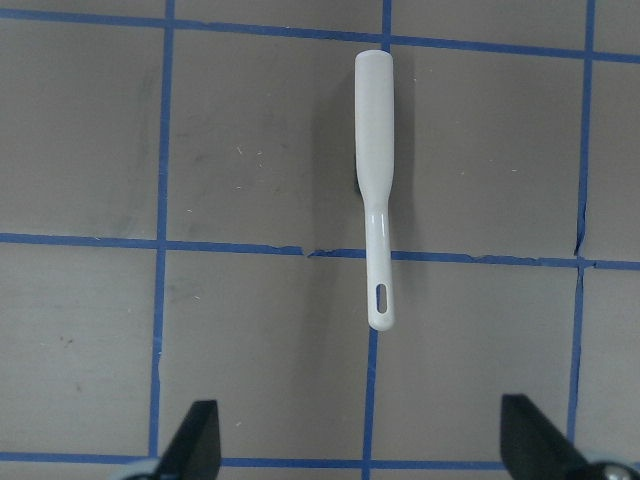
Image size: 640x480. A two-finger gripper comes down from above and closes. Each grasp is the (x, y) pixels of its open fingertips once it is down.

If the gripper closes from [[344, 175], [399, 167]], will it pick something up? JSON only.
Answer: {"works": true}

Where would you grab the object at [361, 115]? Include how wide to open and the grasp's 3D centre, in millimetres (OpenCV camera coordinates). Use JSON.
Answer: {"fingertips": [[345, 189], [396, 189]], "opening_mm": 54, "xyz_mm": [52, -55, 487]}

